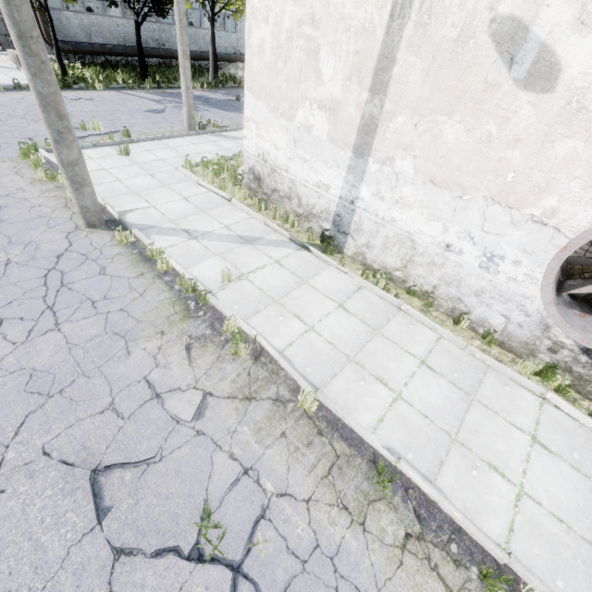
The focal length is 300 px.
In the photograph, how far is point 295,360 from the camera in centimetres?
533

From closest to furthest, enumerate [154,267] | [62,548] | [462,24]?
1. [62,548]
2. [462,24]
3. [154,267]

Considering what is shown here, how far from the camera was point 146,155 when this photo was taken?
36.1ft

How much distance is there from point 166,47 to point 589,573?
3554 cm

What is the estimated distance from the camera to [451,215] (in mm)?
5797

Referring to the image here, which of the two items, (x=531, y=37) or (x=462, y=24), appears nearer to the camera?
(x=531, y=37)

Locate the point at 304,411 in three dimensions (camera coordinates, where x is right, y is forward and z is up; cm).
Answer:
(14, 466, -181)

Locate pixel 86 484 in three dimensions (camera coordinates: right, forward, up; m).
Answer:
(-2.49, 3.52, -2.24)

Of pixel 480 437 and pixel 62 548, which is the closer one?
pixel 62 548

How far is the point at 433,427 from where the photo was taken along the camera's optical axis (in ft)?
15.6

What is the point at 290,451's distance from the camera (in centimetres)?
419

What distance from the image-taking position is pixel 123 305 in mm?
5684

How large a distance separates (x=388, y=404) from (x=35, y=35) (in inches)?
339

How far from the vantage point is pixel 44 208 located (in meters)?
7.65

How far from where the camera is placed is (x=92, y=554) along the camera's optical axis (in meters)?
3.13

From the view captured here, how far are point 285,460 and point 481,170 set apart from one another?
5.70 m

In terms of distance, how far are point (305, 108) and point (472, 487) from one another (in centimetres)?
791

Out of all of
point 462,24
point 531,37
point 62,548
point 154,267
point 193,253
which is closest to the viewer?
point 62,548

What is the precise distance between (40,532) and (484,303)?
764cm

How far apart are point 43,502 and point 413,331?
20.7 feet

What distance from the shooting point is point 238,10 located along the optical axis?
21.3m

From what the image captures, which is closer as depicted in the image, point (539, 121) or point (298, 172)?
point (539, 121)

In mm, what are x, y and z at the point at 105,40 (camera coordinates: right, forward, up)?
(-14118, 21984, 18996)
